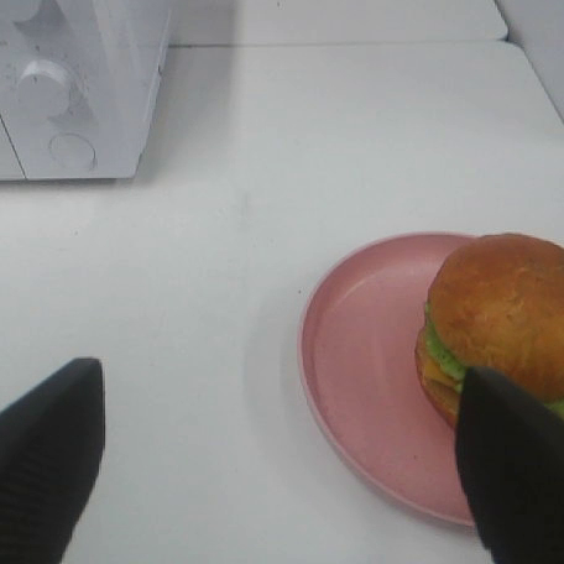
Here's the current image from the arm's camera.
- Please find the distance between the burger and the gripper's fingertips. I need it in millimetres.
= 223
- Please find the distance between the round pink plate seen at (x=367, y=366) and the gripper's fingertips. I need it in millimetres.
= 298
